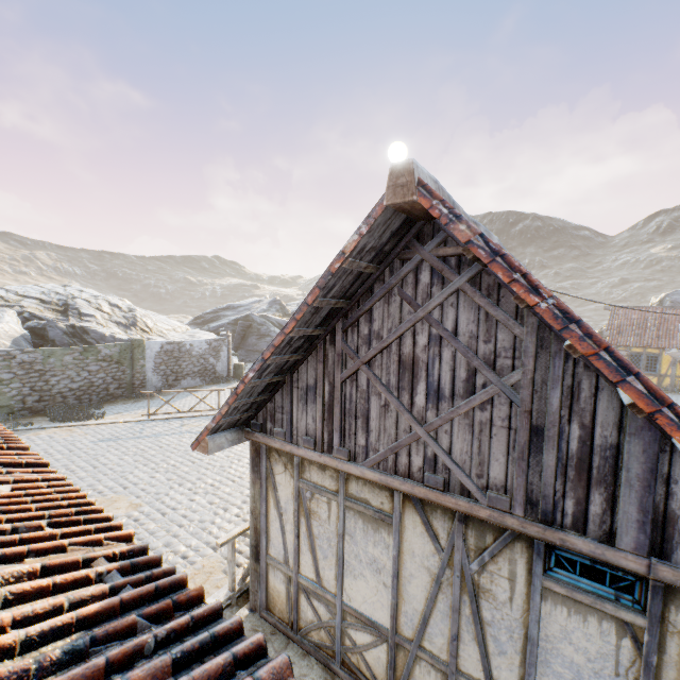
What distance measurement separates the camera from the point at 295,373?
442 centimetres

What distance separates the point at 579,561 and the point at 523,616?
0.84m

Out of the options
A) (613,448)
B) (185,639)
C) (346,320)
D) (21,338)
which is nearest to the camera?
(185,639)

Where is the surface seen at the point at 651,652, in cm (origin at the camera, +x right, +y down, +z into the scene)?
(246, 247, 268)

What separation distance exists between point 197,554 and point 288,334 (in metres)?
5.87

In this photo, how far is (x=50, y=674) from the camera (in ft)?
4.64

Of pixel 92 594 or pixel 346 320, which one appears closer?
pixel 92 594

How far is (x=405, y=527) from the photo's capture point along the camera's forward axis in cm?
391

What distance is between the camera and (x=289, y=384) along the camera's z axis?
444 centimetres

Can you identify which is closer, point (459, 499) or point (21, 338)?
point (459, 499)

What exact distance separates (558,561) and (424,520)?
124 cm

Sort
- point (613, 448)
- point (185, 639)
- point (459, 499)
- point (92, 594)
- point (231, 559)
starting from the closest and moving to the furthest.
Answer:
1. point (185, 639)
2. point (92, 594)
3. point (613, 448)
4. point (459, 499)
5. point (231, 559)

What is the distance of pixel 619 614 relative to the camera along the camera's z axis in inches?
110

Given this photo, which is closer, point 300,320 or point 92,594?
point 92,594

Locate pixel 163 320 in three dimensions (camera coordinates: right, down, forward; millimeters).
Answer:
(-17951, -1995, 34500)

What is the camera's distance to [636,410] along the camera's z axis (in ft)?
6.60

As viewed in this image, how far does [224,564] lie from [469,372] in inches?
246

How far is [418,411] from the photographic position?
3.47m

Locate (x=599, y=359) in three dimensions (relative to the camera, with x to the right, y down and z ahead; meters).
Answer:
(1.58, 0.12, 2.06)

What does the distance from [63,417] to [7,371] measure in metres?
2.99

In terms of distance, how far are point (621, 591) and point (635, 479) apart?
1108mm

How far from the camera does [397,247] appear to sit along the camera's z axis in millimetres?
3461

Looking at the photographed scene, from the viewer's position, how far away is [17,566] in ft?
6.59
